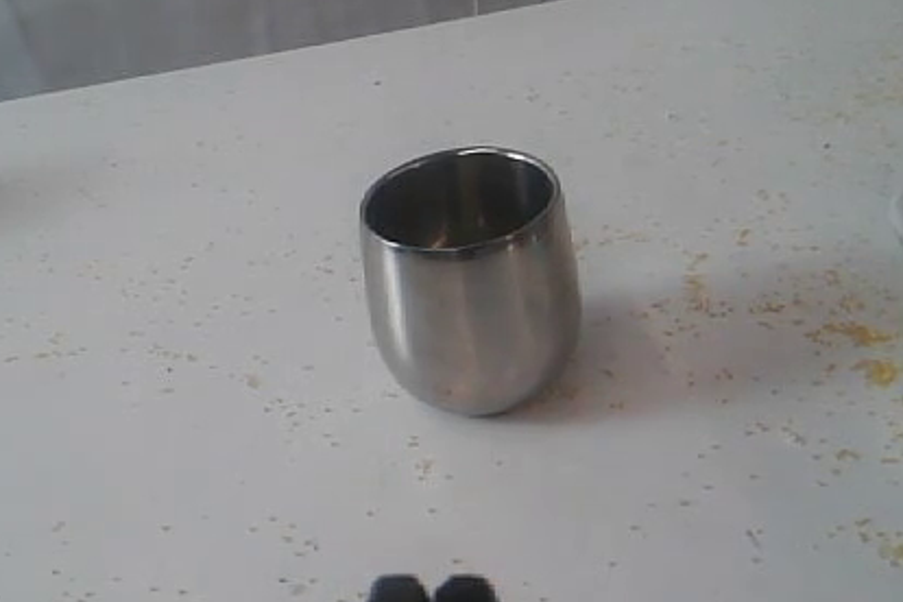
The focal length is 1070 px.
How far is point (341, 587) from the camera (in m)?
0.322
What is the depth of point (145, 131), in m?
0.618
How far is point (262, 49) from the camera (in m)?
0.766
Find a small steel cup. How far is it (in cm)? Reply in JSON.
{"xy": [463, 280], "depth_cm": 33.0}
